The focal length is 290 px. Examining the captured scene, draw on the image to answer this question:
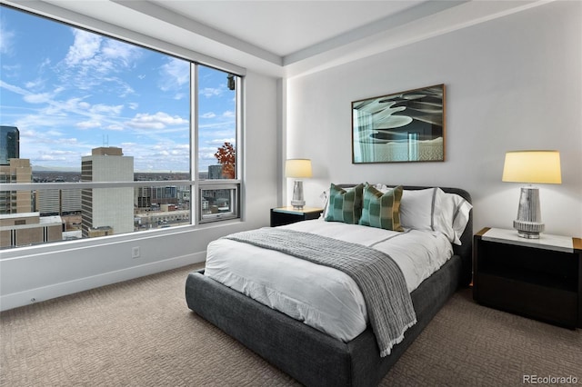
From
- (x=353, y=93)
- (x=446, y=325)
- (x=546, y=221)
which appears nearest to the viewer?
(x=446, y=325)

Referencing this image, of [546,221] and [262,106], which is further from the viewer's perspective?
[262,106]

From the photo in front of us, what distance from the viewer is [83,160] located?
3051 mm

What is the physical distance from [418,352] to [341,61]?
356 cm

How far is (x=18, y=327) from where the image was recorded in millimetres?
2236

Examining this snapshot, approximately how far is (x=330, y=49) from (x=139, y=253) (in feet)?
11.0

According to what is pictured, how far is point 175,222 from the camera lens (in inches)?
149

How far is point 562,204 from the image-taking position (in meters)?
2.59

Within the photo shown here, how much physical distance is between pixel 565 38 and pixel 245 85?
3.58 m

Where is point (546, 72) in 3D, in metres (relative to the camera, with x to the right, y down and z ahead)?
(2.31, -1.10, 2.63)

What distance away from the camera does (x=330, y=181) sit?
4297mm

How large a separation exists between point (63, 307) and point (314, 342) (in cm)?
241

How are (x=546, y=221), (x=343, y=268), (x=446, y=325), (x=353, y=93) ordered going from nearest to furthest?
(x=343, y=268) → (x=446, y=325) → (x=546, y=221) → (x=353, y=93)

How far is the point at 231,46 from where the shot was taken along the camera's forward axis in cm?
357

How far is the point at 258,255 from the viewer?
2012 mm

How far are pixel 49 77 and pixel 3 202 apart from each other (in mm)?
1255

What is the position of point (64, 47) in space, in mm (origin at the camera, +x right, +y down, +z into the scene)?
(-2270, -1460, 2900)

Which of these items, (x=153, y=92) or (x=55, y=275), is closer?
(x=55, y=275)

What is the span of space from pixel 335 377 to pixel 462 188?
2563mm

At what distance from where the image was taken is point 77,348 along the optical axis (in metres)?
1.97

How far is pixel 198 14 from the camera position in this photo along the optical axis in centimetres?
307

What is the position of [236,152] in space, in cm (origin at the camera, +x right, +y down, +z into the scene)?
(-83, -63, 445)

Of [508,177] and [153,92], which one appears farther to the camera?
[153,92]
